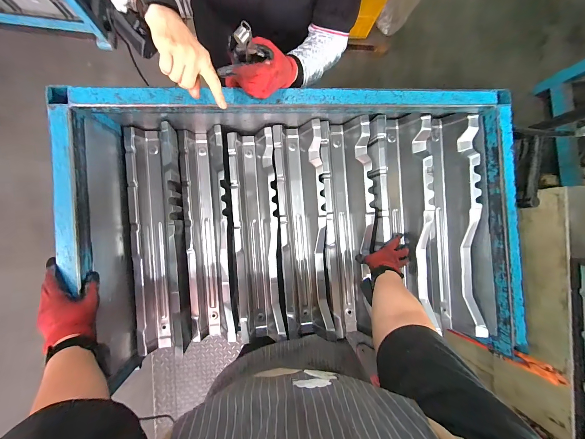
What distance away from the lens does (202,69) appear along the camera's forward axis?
0.424 meters

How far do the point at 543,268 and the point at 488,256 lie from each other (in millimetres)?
124

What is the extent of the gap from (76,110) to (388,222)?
2.457 feet

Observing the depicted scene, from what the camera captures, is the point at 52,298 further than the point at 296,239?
No

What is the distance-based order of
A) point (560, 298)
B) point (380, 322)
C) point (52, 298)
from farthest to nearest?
1. point (560, 298)
2. point (52, 298)
3. point (380, 322)

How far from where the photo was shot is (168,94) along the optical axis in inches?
20.13

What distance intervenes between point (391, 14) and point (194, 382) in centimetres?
245.8

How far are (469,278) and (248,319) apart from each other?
0.638 metres

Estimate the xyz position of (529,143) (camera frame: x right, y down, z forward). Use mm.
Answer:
(614, -195, 648)

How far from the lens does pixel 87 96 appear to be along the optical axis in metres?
0.488

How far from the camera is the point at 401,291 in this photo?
46.6 centimetres

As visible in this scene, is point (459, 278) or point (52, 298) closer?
point (52, 298)

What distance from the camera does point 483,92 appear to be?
60.0 cm

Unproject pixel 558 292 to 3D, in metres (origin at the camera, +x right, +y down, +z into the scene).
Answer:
(0.631, 0.173, 0.596)

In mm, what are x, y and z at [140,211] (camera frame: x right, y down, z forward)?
(-414, -21, 685)

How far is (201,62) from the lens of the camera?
0.418 metres

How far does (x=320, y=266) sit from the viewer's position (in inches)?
28.35

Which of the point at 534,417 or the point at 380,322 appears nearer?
the point at 380,322

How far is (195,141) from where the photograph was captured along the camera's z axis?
2.443ft

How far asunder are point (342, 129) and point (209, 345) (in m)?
1.173

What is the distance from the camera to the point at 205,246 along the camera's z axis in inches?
29.83

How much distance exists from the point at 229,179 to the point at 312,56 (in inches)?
14.62

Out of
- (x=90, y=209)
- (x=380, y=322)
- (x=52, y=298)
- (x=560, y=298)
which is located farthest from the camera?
(x=560, y=298)
